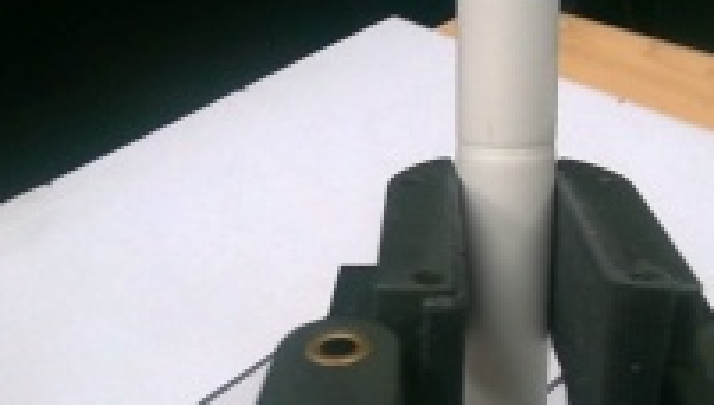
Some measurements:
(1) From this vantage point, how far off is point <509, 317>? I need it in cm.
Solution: Its depth is about 9.9 centimeters.
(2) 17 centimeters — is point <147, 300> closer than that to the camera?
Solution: no
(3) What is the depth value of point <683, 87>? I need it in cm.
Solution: It's 43.0 centimeters away.
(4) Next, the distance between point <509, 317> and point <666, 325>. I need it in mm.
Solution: They're about 28 millimeters apart.
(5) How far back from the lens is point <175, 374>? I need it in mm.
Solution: Close to 304 millimeters.
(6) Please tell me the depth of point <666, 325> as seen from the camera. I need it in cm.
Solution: I'd say 7.3 centimeters.
